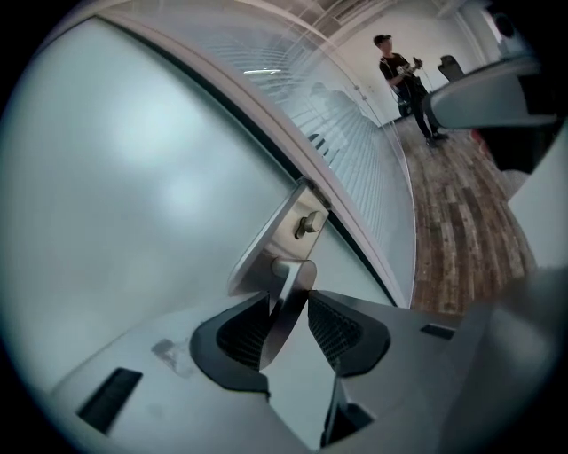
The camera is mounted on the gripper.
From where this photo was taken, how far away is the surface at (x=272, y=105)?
17 cm

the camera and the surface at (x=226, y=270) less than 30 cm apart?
yep

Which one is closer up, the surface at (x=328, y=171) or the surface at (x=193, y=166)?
the surface at (x=193, y=166)

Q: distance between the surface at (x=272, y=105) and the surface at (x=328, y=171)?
14 cm

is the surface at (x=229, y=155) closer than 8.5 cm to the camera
nope

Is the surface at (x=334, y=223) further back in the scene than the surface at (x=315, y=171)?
yep

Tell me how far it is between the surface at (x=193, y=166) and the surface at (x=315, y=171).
17 cm

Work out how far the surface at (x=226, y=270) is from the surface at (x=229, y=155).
14 cm

